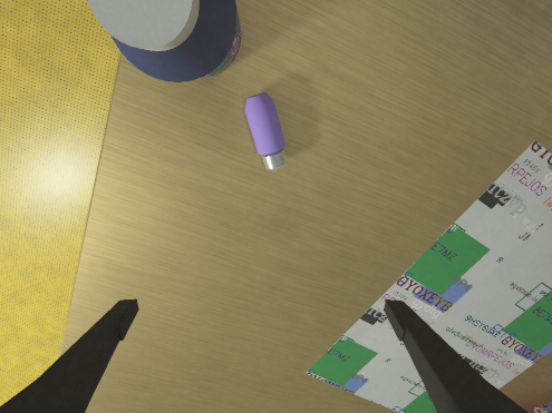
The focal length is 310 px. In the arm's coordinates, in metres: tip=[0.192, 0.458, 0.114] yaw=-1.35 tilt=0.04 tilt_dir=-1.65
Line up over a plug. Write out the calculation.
Plug: at (267, 130)
Where the gripper would land: (255, 178)
Error right in the image: about 0.008 m
Error up in the image: about 0.040 m
Image right, in the arm's axes = (cos(yaw), sin(yaw)) = (cos(-1.35), sin(-1.35)) = (0.219, -0.976)
Image up, in the arm's axes = (-sin(yaw), cos(yaw)) = (0.976, 0.219)
Move = error right * image right + error up * image up = 0.008 * (0.219, -0.976) + 0.040 * (0.976, 0.219) = (0.041, 0.001) m
Goal = tip + move = (0.192, 0.458) + (0.041, 0.001) = (0.233, 0.459) m
Length of the move = sqrt(0.041^2 + 0.001^2) = 0.041 m
Already lined up (within 0.02 m)? 0.041 >= 0.02, so no
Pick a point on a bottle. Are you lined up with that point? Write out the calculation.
Bottle: at (164, 7)
Where the gripper would land: (255, 178)
Error right in the image: about -0.027 m
Error up in the image: about 0.094 m
Image right, in the arm's axes = (cos(yaw), sin(yaw)) = (cos(-1.35), sin(-1.35)) = (0.219, -0.976)
Image up, in the arm's axes = (-sin(yaw), cos(yaw)) = (0.976, 0.219)
Move = error right * image right + error up * image up = -0.027 * (0.219, -0.976) + 0.094 * (0.976, 0.219) = (0.086, 0.047) m
Goal = tip + move = (0.192, 0.458) + (0.086, 0.047) = (0.278, 0.505) m
Length of the move = sqrt(0.086^2 + 0.047^2) = 0.098 m
Lined up (within 0.02 m)? 0.098 >= 0.02, so no
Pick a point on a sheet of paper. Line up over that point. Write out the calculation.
Sheet of paper: at (492, 287)
Where the gripper would land: (255, 178)
Error right in the image: about 0.223 m
Error up in the image: about -0.112 m
Image right, in the arm's axes = (cos(yaw), sin(yaw)) = (cos(-1.35), sin(-1.35)) = (0.219, -0.976)
Image up, in the arm's axes = (-sin(yaw), cos(yaw)) = (0.976, 0.219)
Move = error right * image right + error up * image up = 0.223 * (0.219, -0.976) + (-0.112) * (0.976, 0.219) = (-0.060, -0.242) m
Goal = tip + move = (0.192, 0.458) + (-0.060, -0.242) = (0.132, 0.216) m
Length of the move = sqrt((-0.060)^2 + (-0.242)^2) = 0.249 m
Already lined up (within 0.02 m)? 0.249 >= 0.02, so no
